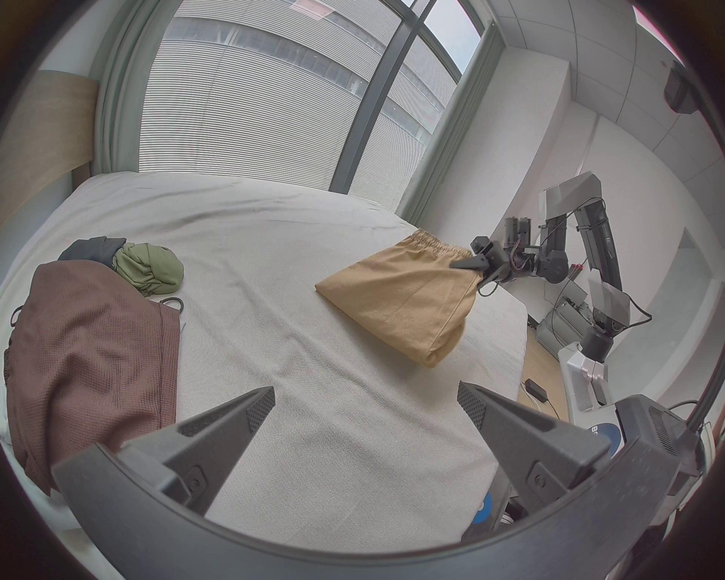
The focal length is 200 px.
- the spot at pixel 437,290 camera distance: 12 inches.
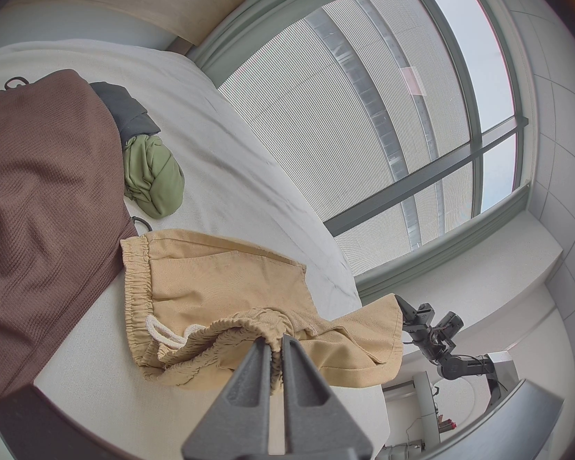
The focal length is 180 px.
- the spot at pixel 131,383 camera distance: 4 inches.
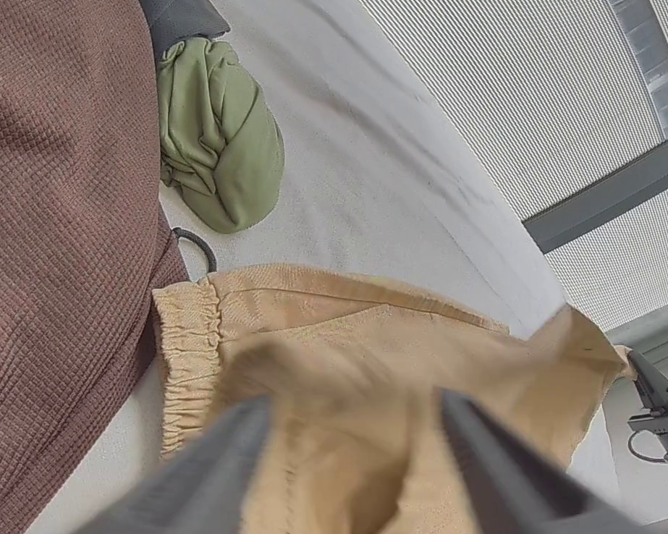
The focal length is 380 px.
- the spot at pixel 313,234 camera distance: 12 inches.
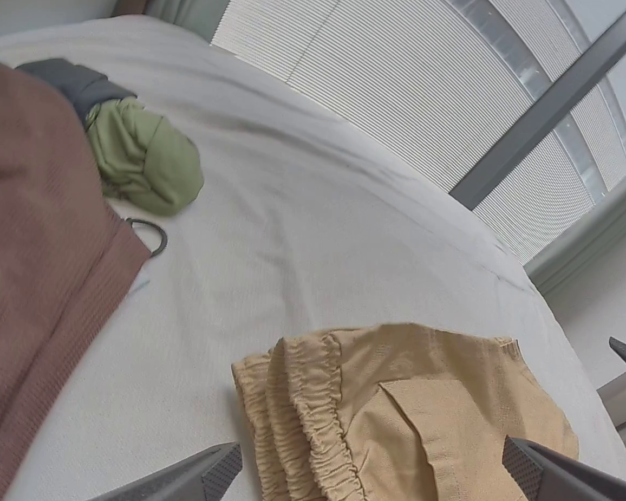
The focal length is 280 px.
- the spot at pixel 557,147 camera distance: 44 inches.
